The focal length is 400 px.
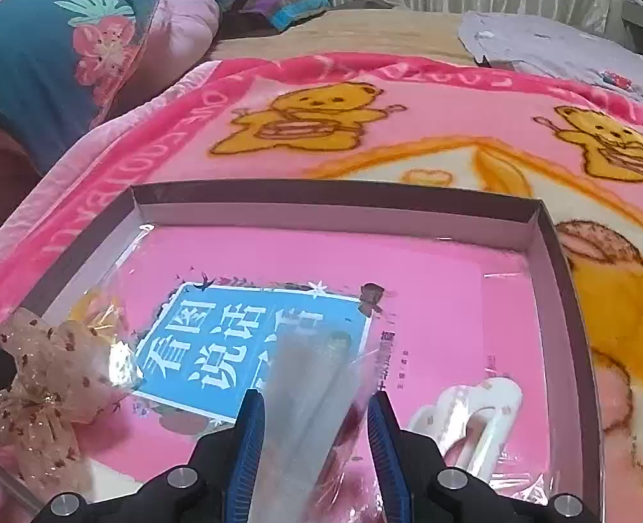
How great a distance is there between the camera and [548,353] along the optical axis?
17.1 centimetres

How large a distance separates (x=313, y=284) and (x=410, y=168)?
0.510 feet

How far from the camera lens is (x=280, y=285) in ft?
0.761

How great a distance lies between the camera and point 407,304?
0.692 ft

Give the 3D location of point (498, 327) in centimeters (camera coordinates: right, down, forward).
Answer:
(9.4, 3.3, 19.2)

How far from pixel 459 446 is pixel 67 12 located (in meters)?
0.617

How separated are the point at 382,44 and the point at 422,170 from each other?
609mm

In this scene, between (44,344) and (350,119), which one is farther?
(350,119)

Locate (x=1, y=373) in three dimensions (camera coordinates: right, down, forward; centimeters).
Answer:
(-14.1, 4.4, 12.6)

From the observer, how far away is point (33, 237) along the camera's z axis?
0.339 m

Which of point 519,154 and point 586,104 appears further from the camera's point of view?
point 586,104

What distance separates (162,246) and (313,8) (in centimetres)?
129.3

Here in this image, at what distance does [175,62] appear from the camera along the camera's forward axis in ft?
2.155

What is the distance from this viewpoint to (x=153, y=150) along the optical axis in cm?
42.5

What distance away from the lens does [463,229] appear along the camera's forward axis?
24.0 centimetres

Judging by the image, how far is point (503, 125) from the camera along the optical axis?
386mm

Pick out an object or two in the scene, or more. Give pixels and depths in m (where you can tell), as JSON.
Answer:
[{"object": "clear plastic packet", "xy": [305, 417]}, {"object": "blue label", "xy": [241, 346], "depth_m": 0.197}]

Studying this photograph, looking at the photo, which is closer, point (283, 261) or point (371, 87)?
point (283, 261)
